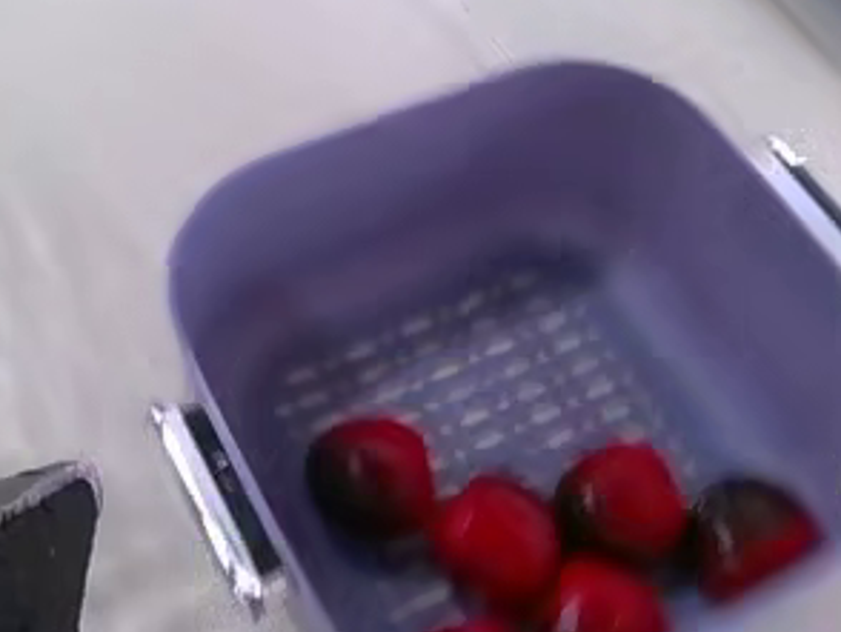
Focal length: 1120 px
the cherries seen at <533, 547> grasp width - 3 centimetres.
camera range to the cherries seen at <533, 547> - 26 centimetres.
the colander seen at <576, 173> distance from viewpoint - 32 centimetres.
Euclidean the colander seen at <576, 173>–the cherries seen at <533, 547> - 11 centimetres.
